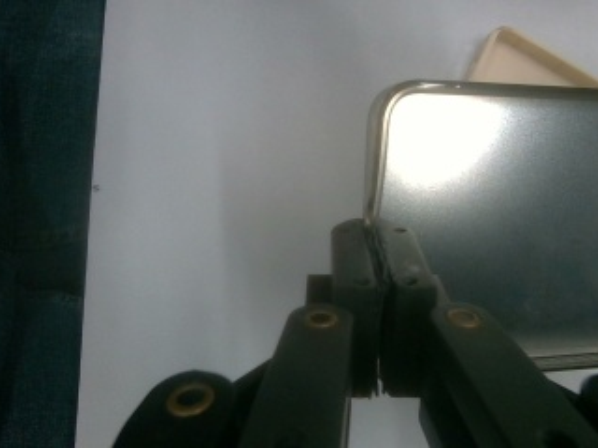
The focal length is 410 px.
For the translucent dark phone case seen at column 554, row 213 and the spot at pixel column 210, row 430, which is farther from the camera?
the translucent dark phone case seen at column 554, row 213
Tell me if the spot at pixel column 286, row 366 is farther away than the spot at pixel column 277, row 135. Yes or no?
no
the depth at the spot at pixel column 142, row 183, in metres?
approximately 0.186 meters
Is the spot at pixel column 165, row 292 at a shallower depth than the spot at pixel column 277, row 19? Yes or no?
yes
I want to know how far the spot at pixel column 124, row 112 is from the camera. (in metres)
approximately 0.196 meters
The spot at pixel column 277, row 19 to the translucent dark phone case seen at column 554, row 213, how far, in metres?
approximately 0.176 meters
